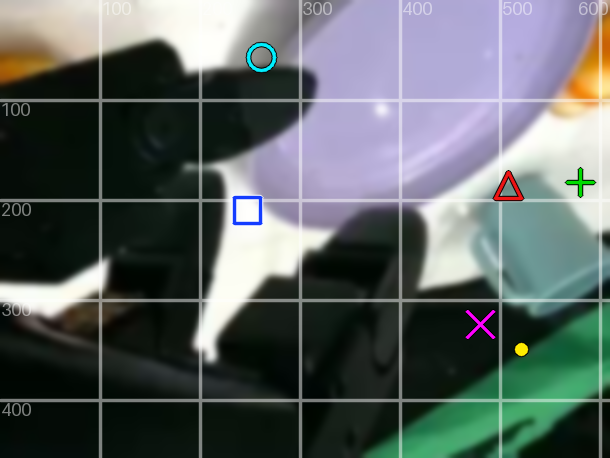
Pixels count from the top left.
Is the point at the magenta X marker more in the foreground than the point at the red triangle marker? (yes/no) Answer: No
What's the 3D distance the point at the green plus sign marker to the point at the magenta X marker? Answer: 17.8 inches
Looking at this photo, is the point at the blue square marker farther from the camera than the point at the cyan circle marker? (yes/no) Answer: Yes
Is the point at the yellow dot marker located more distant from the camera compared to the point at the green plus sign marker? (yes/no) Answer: Yes
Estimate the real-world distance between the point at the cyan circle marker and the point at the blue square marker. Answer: It comes to 4.4 inches.
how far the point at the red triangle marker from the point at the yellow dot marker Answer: Just about 22.8 inches.
